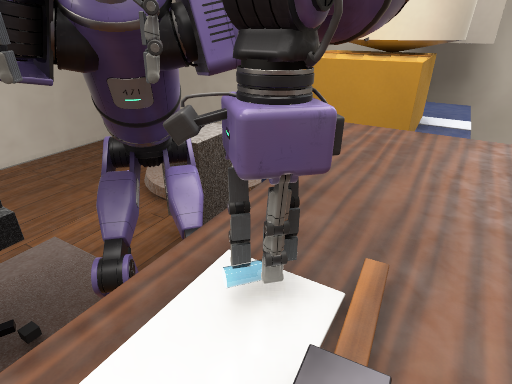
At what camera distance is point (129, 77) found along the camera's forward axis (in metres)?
0.69

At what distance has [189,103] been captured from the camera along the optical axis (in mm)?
3466

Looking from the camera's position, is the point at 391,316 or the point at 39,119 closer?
the point at 391,316

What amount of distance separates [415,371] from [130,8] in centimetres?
67.8

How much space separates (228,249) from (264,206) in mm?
134

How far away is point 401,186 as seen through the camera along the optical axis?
639 millimetres

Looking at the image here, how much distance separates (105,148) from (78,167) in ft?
6.34

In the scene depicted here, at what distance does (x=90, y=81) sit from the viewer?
73.1 centimetres

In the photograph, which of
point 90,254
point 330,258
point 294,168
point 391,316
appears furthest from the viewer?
point 90,254

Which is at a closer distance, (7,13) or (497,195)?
(7,13)

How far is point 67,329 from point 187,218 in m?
0.59

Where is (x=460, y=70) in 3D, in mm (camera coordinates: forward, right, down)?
(2173, 1358, -807)

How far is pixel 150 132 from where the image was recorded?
0.88m

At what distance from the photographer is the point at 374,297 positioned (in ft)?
1.10

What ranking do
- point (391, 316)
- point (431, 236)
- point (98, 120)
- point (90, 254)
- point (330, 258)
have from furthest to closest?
point (98, 120), point (90, 254), point (431, 236), point (330, 258), point (391, 316)

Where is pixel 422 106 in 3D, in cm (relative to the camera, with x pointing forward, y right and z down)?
(148.1, 75.3, -38.7)

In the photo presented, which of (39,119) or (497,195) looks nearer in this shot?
(497,195)

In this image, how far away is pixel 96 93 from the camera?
0.76m

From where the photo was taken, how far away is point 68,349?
31.1cm

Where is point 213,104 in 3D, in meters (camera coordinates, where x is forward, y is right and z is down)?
(3.311, -0.430, -0.886)

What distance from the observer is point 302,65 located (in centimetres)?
24.8

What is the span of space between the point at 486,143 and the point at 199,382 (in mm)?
952

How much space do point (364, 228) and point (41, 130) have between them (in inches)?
124.33
